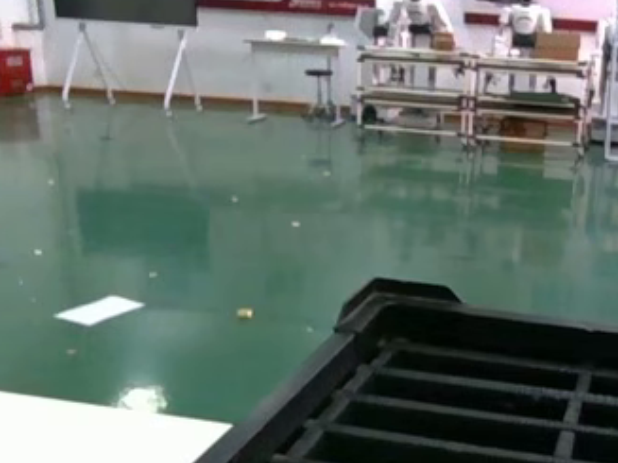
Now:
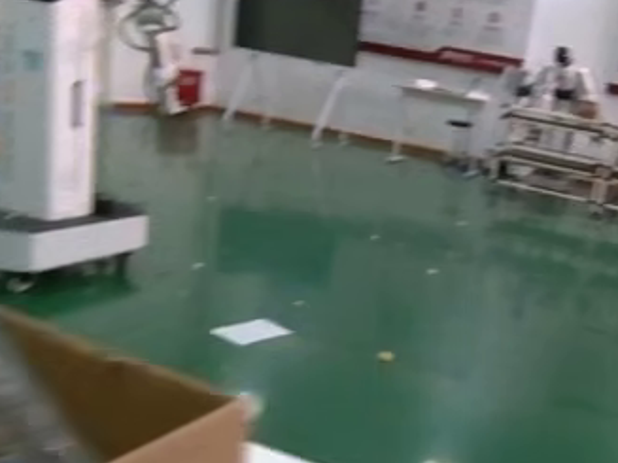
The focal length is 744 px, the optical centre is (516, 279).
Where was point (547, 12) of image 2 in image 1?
out of view
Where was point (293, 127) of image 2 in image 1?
[141, 98]
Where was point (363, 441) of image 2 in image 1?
[229, 399]
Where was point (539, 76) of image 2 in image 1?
[393, 13]
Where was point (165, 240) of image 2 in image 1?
[5, 232]
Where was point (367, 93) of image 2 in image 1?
[216, 52]
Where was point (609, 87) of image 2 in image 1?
[466, 17]
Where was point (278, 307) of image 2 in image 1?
[134, 282]
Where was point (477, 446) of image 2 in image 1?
hidden
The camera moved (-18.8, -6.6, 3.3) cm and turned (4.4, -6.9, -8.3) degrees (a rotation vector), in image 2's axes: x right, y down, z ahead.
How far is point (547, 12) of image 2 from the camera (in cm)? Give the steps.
Same point in image 1: out of view, so can't triangulate
Depth by eye ~ 667.5 cm
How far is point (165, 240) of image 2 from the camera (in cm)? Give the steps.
Same point in image 1: (5, 232)
Lens distortion: too large to triangulate
Depth by eye ~ 376.8 cm
